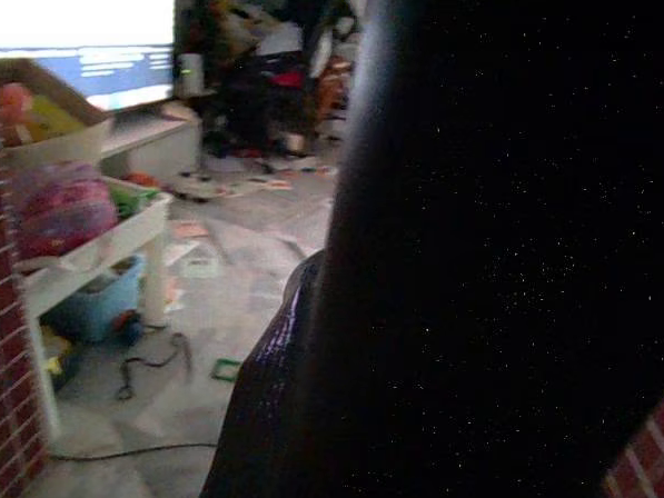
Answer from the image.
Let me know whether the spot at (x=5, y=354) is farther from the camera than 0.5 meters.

yes

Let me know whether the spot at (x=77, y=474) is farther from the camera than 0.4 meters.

yes

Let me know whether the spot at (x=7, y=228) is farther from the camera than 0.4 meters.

yes

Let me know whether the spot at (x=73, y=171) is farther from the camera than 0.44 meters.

yes

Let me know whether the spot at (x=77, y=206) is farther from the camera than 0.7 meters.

yes

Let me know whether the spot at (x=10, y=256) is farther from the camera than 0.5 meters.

yes

